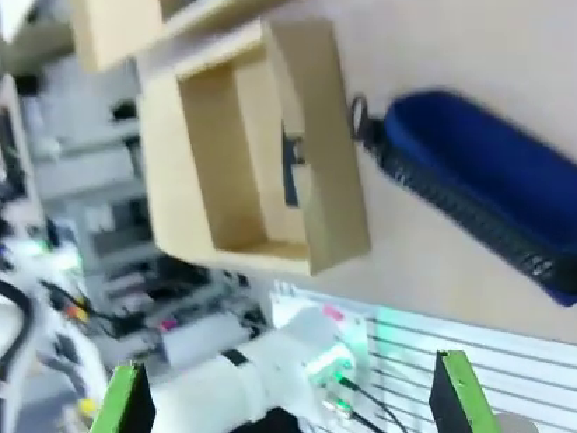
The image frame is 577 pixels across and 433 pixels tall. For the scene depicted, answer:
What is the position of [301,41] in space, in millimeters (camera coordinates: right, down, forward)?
(14, -168, 470)

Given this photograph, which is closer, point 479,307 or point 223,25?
point 479,307

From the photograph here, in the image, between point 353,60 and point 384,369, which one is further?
point 384,369

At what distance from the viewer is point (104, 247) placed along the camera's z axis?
7.567 feet

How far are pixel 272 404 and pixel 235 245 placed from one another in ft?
0.90

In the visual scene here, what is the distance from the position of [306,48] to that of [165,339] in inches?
83.13

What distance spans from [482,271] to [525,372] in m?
0.23

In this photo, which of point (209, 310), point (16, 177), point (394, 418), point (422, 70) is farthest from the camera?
point (209, 310)

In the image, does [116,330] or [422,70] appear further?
[116,330]

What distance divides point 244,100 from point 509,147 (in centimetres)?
36.7

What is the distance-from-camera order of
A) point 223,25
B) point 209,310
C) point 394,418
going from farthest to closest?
1. point 209,310
2. point 394,418
3. point 223,25

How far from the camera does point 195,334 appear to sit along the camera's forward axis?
244.2cm

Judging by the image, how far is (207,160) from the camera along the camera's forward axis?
0.62m

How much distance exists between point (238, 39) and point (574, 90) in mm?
308

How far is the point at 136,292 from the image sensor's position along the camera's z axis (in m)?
2.75

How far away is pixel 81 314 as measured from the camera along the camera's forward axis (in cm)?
209.8

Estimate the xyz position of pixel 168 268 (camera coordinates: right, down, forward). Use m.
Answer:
(-0.609, 0.262, 2.544)

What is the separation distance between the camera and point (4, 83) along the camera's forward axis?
1.93 metres

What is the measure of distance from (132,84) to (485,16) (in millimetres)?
2898

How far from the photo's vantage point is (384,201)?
1.657 ft

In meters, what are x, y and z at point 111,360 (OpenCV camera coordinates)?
(-0.815, 0.663, 2.194)

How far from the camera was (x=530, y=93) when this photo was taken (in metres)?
0.36

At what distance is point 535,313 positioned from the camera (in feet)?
1.31
